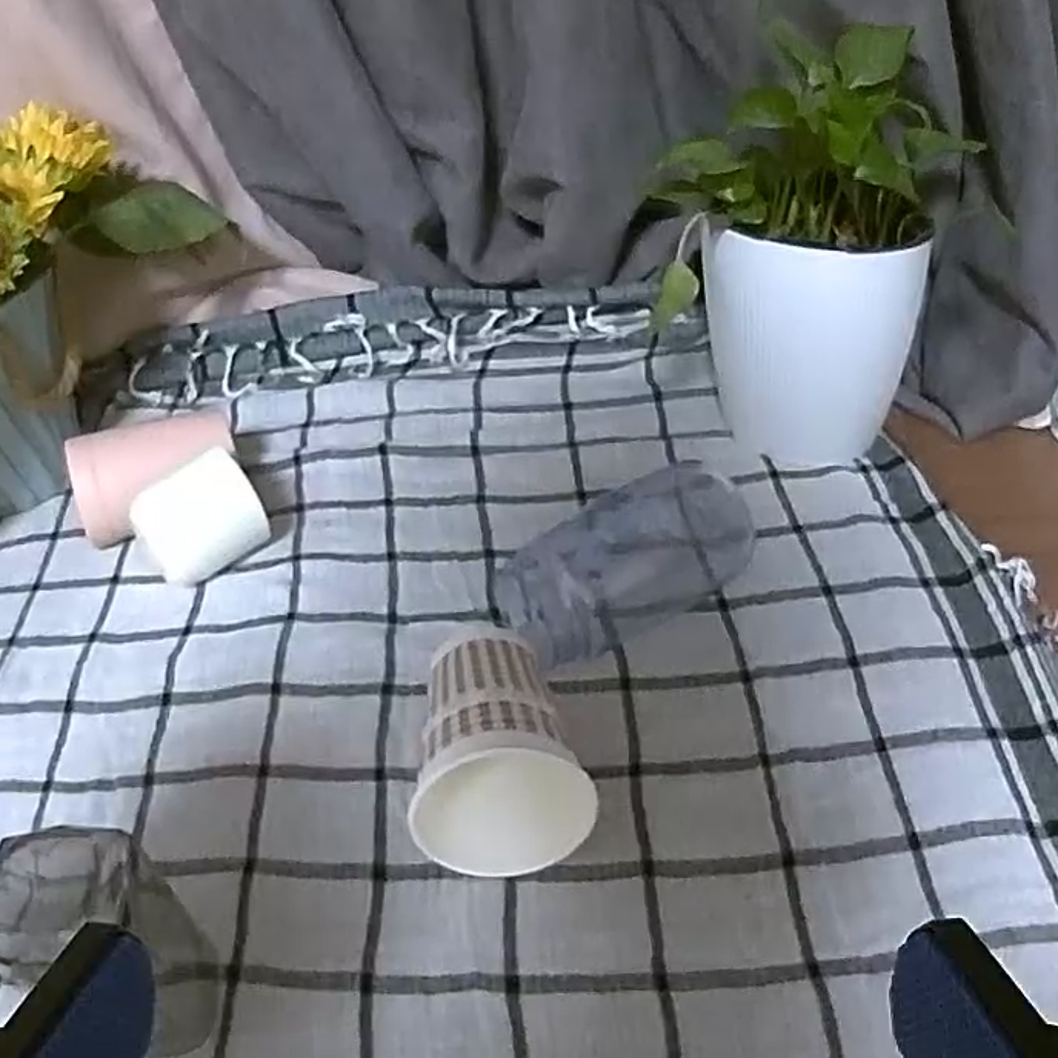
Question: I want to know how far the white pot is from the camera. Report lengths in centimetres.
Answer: 49.5 centimetres

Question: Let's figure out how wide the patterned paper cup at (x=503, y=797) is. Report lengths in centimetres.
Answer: 6.3 centimetres

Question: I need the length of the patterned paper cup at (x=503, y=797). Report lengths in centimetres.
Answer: 10.0 centimetres

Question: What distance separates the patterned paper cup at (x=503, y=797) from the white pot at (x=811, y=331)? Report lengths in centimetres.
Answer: 32.2 centimetres

